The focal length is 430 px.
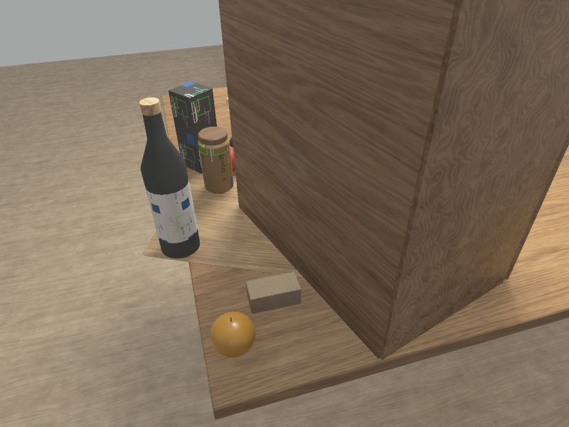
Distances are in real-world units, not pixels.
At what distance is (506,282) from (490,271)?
9.3 cm

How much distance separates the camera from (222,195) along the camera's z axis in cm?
97.8

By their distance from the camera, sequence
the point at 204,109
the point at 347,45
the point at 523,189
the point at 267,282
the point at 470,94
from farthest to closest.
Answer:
the point at 204,109 → the point at 267,282 → the point at 523,189 → the point at 347,45 → the point at 470,94

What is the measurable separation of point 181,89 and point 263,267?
464 mm

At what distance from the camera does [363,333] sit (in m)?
0.653

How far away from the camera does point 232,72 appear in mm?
734

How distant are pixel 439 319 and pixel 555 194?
1.668ft

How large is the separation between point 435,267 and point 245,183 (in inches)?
16.73

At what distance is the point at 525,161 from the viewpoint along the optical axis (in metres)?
0.549

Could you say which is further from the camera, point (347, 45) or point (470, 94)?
point (347, 45)

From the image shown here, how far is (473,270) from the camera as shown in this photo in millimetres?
650

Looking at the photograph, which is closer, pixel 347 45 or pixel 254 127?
pixel 347 45

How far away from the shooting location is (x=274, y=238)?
0.829m

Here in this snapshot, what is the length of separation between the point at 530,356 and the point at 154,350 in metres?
1.515

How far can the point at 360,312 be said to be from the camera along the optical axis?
2.089 feet

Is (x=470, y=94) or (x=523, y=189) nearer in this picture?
(x=470, y=94)

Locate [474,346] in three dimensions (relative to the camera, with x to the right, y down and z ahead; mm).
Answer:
(775, 542, 1739)

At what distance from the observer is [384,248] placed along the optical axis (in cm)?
53.1

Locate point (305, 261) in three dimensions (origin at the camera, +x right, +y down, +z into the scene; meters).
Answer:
(0.037, 0.084, 0.742)

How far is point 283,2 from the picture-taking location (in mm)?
535

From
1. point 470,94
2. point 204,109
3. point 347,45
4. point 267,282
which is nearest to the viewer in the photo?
point 470,94

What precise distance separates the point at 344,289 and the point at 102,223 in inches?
81.35

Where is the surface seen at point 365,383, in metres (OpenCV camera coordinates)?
(0.309, 0.647, 1.615)
